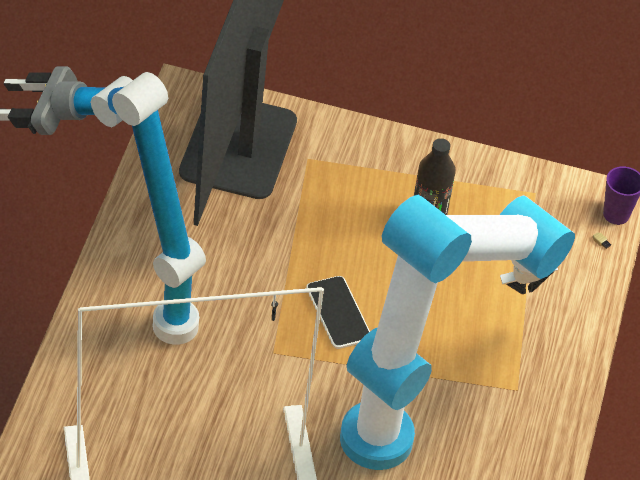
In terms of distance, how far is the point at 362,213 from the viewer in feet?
13.621

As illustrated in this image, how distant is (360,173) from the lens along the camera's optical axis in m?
4.211

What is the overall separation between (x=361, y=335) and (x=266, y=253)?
0.237m

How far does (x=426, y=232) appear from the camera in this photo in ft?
11.315

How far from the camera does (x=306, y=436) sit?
3.825m

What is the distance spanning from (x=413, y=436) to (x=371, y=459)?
8.3cm

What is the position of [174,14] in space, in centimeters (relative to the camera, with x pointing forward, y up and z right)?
(572.8, 54.4, -35.1)

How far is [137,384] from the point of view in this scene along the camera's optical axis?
387.7cm

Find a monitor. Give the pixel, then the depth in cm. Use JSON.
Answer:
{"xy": [238, 112], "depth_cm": 409.4}

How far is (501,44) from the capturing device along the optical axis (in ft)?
18.884

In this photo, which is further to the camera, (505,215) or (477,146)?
(477,146)

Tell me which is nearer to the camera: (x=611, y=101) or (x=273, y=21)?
(x=273, y=21)

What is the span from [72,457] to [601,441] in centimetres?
160.5

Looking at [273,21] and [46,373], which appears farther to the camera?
[273,21]

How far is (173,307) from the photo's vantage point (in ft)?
12.735

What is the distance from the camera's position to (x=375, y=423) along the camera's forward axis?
12.307ft

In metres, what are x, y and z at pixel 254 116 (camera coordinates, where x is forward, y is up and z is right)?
(4.117, 0.214, -0.114)

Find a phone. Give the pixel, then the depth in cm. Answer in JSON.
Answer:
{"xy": [339, 312], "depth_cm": 399.6}

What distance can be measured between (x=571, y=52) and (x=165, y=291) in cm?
214.6
